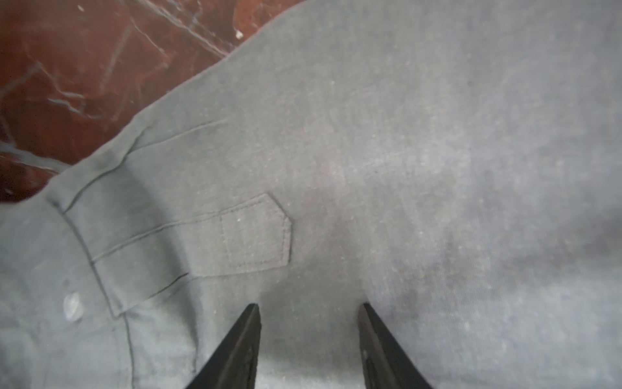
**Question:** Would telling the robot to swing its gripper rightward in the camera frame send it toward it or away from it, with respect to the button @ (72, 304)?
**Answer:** away from it

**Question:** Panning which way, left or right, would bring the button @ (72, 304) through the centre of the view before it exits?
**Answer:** left

